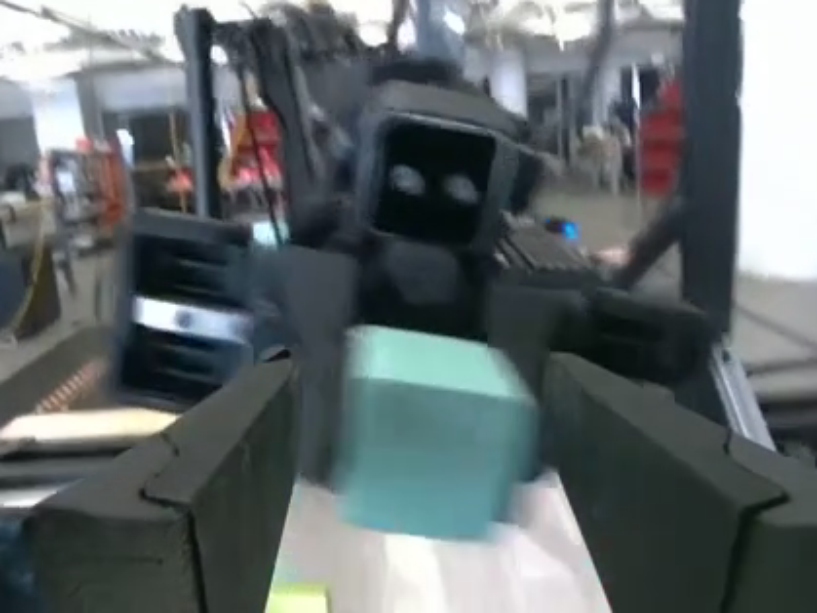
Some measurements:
Q: Under 0.03 meters from my fingertips to the teal block seen at column 431, row 434?
A: yes
